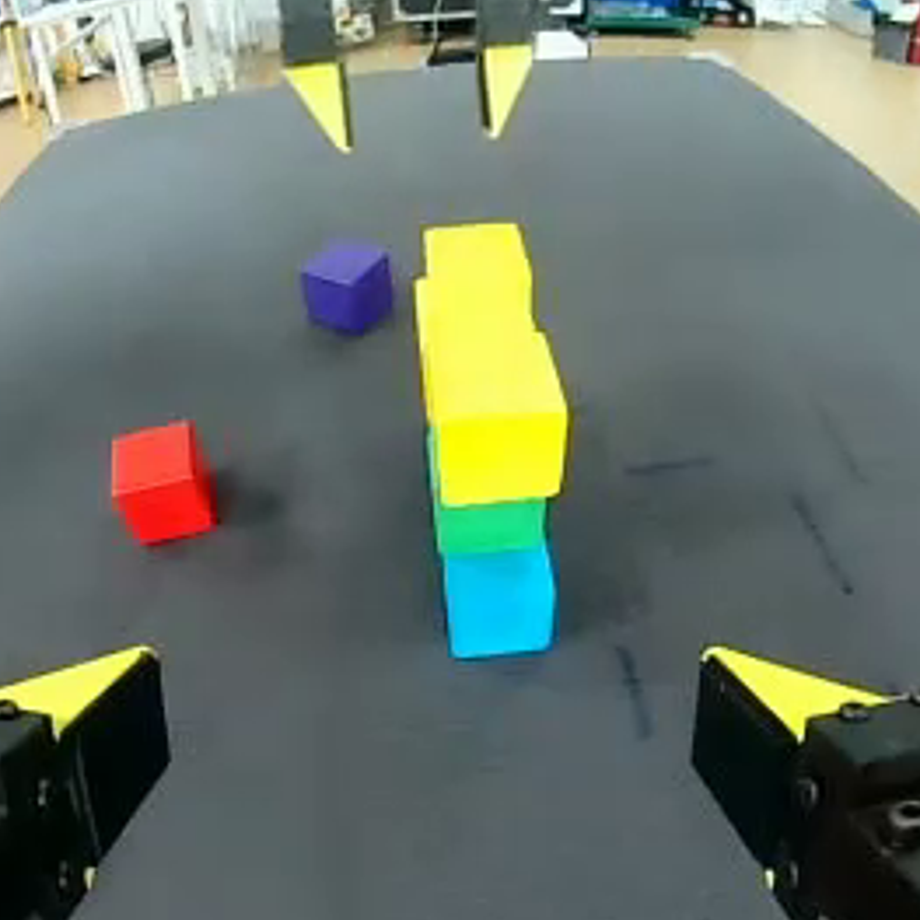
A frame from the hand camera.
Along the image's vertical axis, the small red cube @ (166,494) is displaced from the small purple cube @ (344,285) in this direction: down.
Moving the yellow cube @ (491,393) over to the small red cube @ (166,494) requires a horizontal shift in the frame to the left.
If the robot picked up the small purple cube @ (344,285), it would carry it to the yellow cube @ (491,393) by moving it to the right in the frame.
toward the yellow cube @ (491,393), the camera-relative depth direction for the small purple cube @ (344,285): closer
